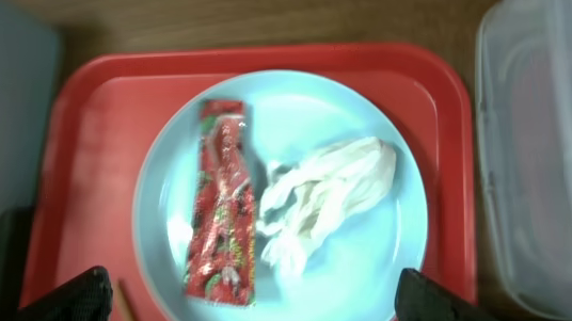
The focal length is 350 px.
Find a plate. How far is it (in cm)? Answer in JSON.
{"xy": [326, 310], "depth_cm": 21.4}
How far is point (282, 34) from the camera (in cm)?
26.4
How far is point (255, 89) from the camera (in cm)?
23.8
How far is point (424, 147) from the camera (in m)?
0.222
